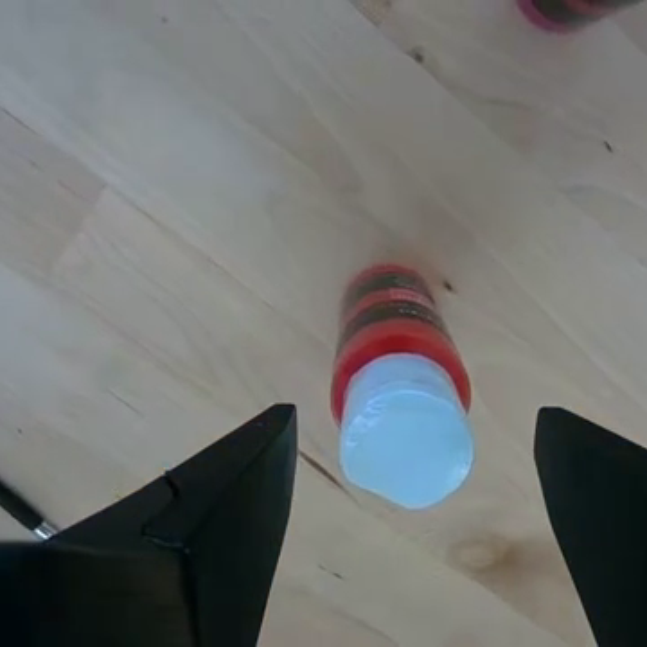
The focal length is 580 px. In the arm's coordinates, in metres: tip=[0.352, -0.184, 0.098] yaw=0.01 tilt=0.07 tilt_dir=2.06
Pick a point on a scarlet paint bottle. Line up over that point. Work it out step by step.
Scarlet paint bottle: at (392, 385)
Where the gripper would land: (413, 421)
Offset right in the picture ~ -0.004 m
Offset up in the picture ~ 0.005 m
Picture right, in the arm's axes = (cos(yaw), sin(yaw)) = (cos(0.01), sin(0.01)) = (1.000, 0.010)
Picture up, in the arm's axes = (-sin(yaw), cos(yaw)) = (-0.010, 1.000)
Move = offset right * picture right + offset up * picture up = -0.004 * (1.000, 0.010) + 0.005 * (-0.010, 1.000) = (-0.004, 0.005) m
Target = tip + move = (0.352, -0.184) + (-0.004, 0.005) = (0.348, -0.179) m
Distance to move = sqrt((-0.004)**2 + 0.005**2) = 0.006 m
Already lined up (within 0.02 m)? 0.006 < 0.02, so yes
